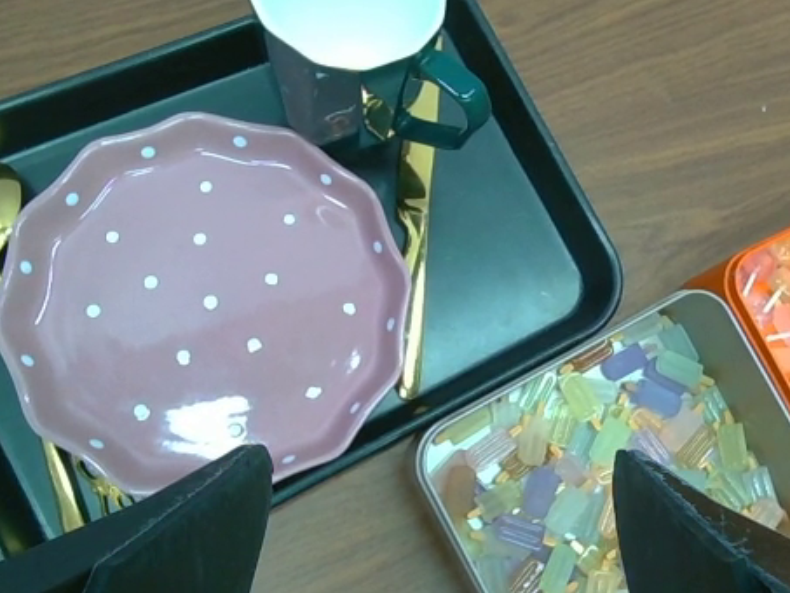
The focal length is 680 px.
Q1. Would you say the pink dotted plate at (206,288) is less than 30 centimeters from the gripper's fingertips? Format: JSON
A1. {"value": true}

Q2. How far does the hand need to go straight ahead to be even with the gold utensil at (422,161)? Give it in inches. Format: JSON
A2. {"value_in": 10.3}

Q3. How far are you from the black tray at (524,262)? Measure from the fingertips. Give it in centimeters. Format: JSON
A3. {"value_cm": 26.3}

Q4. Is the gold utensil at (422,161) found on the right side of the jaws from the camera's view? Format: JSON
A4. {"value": false}

